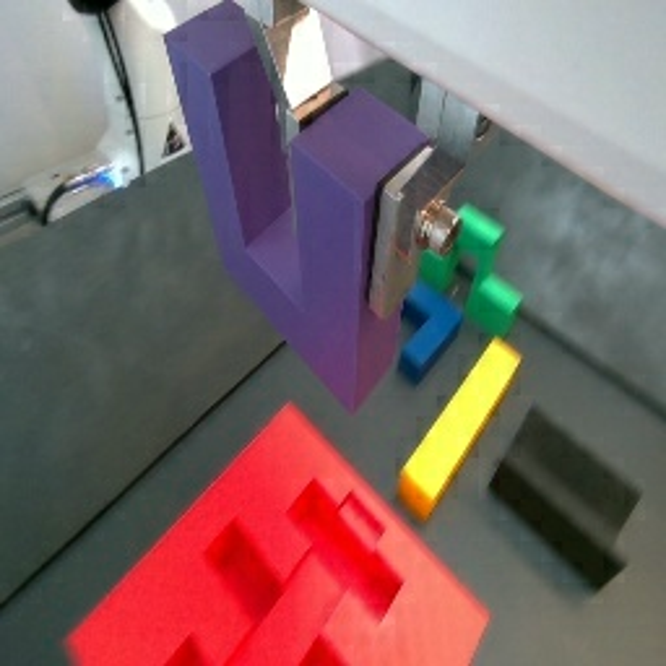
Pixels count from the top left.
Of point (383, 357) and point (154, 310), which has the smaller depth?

point (383, 357)

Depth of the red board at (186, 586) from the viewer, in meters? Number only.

0.322

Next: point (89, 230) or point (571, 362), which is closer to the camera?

point (89, 230)

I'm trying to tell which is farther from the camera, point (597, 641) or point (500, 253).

point (500, 253)

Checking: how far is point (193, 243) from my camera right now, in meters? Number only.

0.461

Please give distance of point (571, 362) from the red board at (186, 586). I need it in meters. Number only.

0.517

